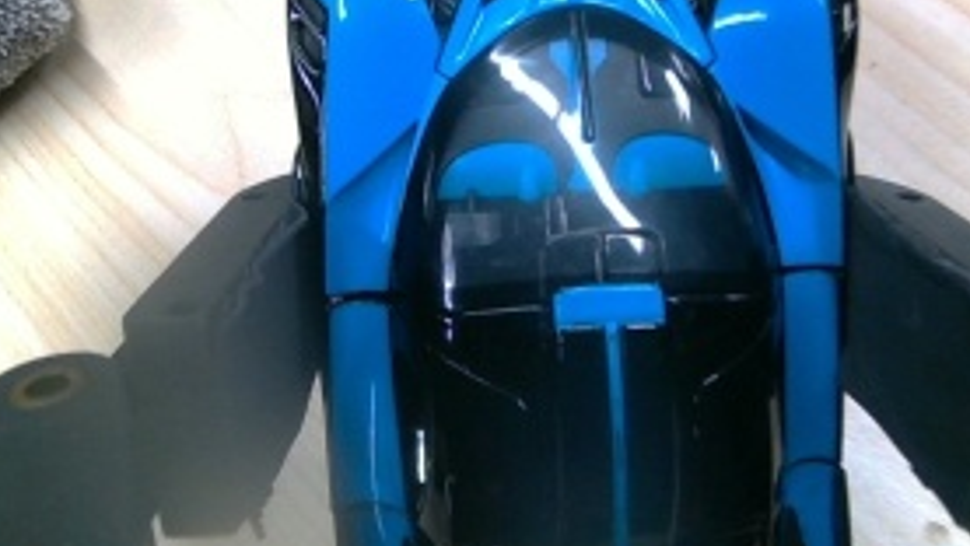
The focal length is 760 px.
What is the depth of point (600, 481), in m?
0.07
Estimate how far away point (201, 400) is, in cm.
6.6
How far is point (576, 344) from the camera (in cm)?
7.3
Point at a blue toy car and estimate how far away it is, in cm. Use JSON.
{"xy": [572, 19], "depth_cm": 8.0}
